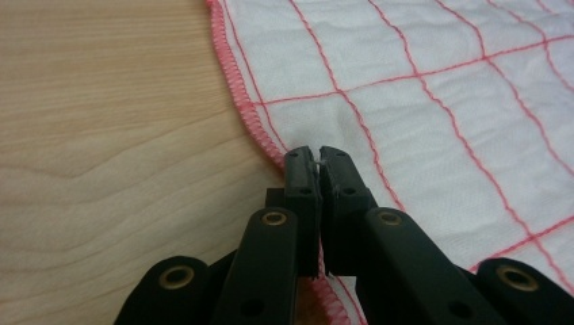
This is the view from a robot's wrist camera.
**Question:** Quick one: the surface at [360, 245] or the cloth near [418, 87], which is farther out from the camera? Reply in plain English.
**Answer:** The cloth near [418, 87] is farther.

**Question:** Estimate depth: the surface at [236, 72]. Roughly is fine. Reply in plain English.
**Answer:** The surface at [236, 72] sits about 5 inches away.

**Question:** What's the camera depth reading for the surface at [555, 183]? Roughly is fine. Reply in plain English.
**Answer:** I'd estimate 5 inches.

